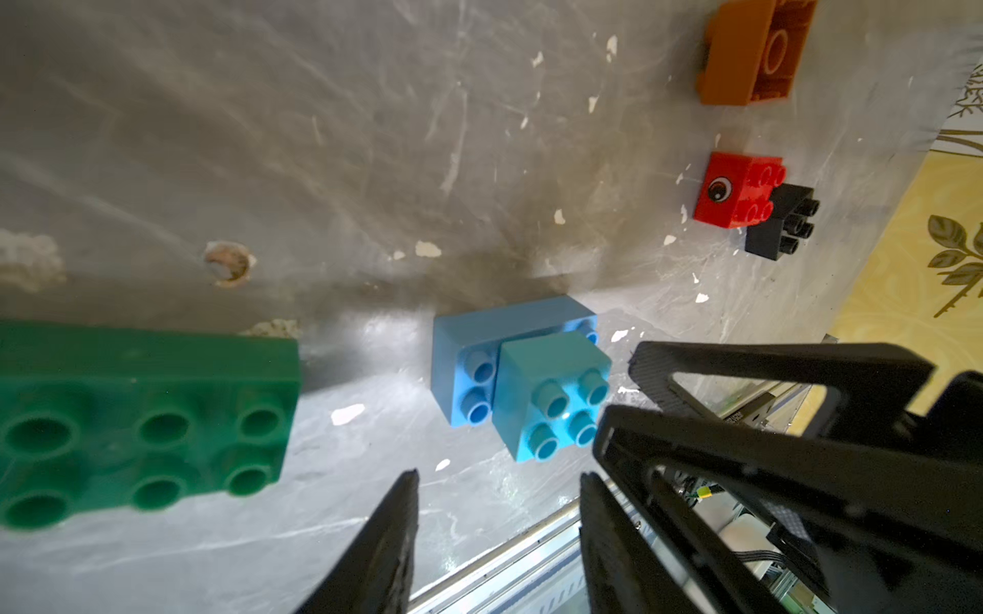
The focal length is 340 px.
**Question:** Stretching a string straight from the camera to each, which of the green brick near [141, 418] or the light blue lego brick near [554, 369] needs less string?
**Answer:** the green brick

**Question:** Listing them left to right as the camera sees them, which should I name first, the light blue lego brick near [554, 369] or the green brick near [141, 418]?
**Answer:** the green brick

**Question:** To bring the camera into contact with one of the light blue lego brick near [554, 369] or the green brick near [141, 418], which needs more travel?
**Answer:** the light blue lego brick

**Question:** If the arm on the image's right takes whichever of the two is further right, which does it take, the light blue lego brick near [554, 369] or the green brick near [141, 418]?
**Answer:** the light blue lego brick

